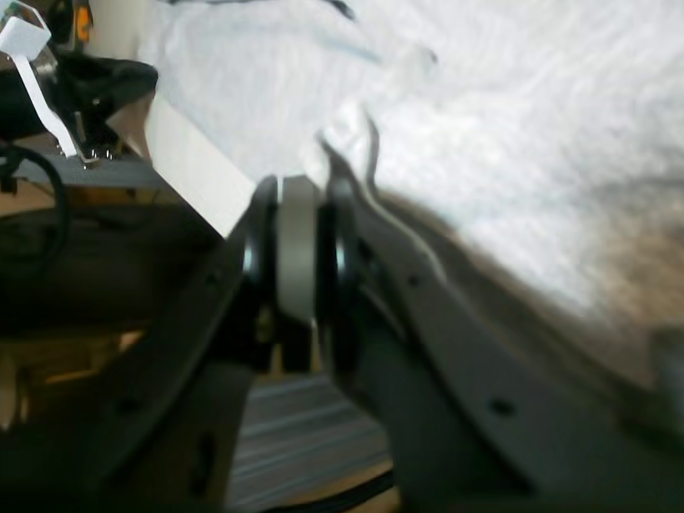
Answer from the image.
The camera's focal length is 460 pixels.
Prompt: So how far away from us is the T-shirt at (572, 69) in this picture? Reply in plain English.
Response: The camera is 13 cm from the T-shirt at (572, 69).

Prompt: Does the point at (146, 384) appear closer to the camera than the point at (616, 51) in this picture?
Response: yes

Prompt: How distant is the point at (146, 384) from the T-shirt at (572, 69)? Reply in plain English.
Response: Approximately 14 cm.

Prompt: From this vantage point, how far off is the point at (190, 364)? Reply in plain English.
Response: 6 cm or so.

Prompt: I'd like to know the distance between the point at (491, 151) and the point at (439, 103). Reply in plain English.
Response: About 3 cm apart.

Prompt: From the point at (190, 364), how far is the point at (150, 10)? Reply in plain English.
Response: 45 cm or so.

